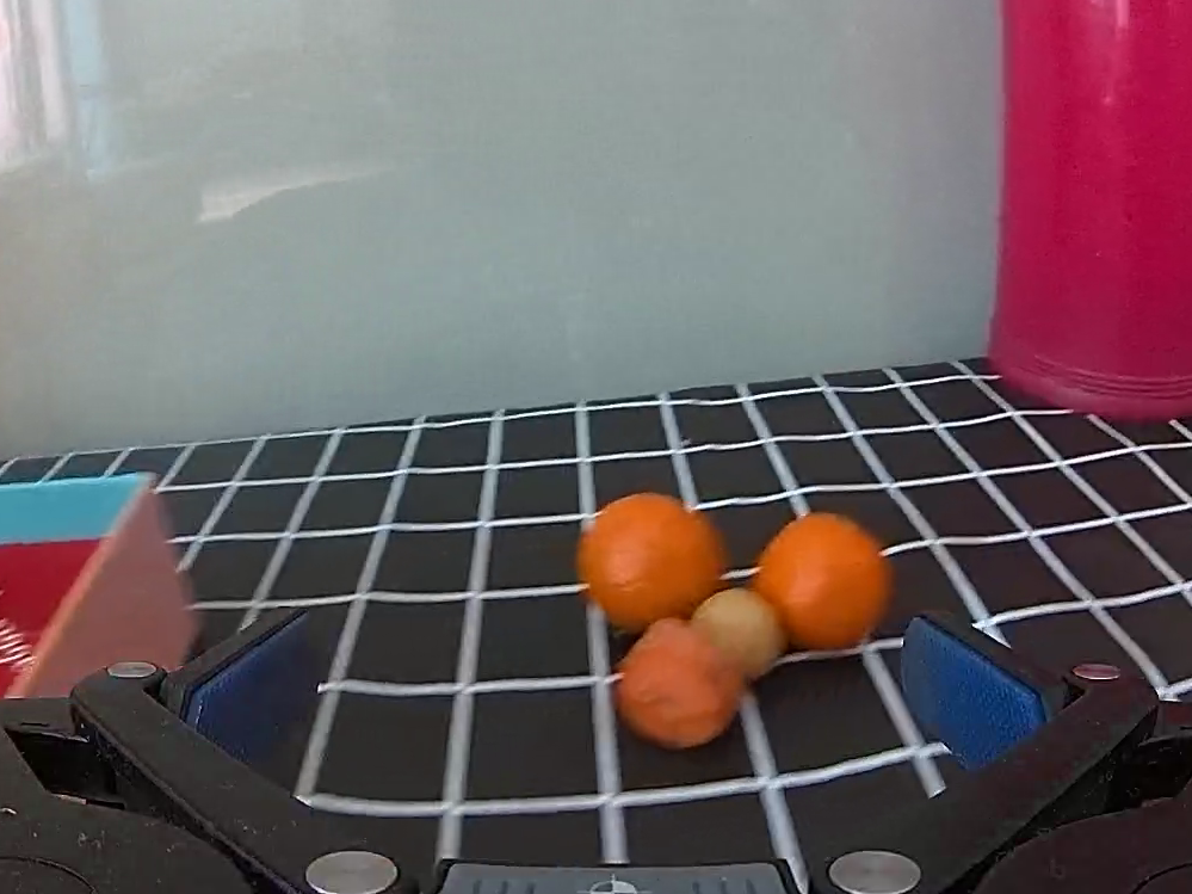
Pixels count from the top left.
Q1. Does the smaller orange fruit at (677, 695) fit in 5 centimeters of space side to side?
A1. yes

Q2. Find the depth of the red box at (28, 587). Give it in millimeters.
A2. I'd estimate 258 millimeters.

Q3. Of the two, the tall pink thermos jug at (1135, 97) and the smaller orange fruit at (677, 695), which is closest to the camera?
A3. The smaller orange fruit, I think.

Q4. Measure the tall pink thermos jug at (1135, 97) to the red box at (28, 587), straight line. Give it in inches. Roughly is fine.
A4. They're about 19 inches apart.

